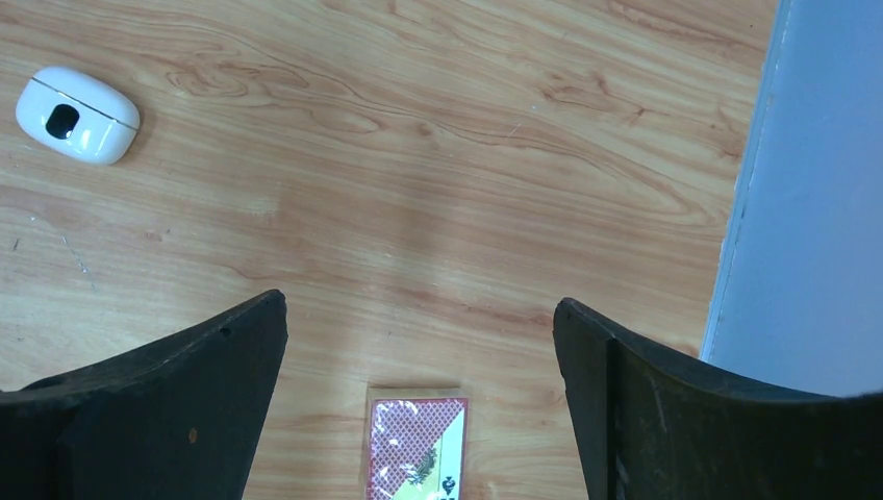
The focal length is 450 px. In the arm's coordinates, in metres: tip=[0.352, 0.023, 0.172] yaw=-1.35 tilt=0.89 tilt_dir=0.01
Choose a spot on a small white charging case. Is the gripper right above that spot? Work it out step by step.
Small white charging case: pixel (75, 114)
Spot straight below the gripper: (374, 271)
Error right in the picture ~ -0.162 m
Error up in the picture ~ 0.091 m
Picture right, in the arm's axes = (cos(yaw), sin(yaw)) = (cos(-1.35), sin(-1.35)) = (0.219, -0.976)
Picture up, in the arm's axes = (-sin(yaw), cos(yaw)) = (0.976, 0.219)
Move = error right * picture right + error up * picture up = -0.162 * (0.219, -0.976) + 0.091 * (0.976, 0.219) = (0.053, 0.178) m
Target = tip + move = (0.352, 0.023) + (0.053, 0.178) = (0.405, 0.201) m
Distance to move = sqrt(0.053**2 + 0.178**2) = 0.186 m
Lined up (within 0.02 m)? 0.186 >= 0.02, so no
